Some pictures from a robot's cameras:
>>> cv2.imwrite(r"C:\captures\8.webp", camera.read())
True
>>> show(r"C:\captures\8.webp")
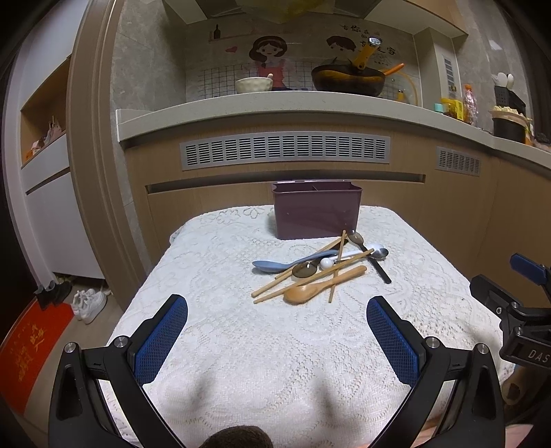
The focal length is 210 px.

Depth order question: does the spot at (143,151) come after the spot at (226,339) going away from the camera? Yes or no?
yes
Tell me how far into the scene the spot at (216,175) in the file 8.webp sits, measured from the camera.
about 55.1cm
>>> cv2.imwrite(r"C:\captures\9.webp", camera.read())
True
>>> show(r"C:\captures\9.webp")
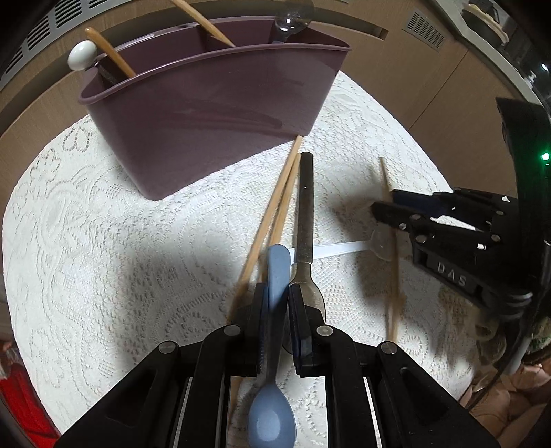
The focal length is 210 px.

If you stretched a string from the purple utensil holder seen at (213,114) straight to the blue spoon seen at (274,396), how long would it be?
about 17.9cm
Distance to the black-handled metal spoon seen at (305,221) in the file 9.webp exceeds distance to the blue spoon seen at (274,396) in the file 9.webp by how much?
about 5.6cm
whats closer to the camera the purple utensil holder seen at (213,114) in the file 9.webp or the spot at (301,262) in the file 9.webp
the purple utensil holder seen at (213,114) in the file 9.webp
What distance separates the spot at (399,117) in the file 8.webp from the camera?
about 44.8cm
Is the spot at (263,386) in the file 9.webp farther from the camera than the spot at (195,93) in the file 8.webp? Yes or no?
no
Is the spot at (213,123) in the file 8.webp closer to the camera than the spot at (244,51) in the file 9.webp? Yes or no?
no
